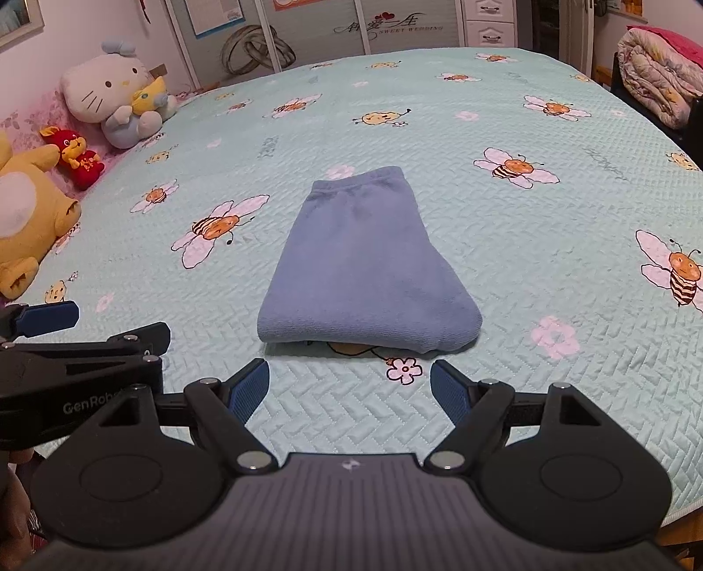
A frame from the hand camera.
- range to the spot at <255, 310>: 400 millimetres.
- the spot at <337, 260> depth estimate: 372 millimetres.
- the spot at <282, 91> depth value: 1053 millimetres.
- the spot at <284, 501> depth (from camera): 47 millimetres.
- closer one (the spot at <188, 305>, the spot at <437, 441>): The spot at <437, 441>.
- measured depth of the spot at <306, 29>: 1799 millimetres.
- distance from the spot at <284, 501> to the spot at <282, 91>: 1291 millimetres.
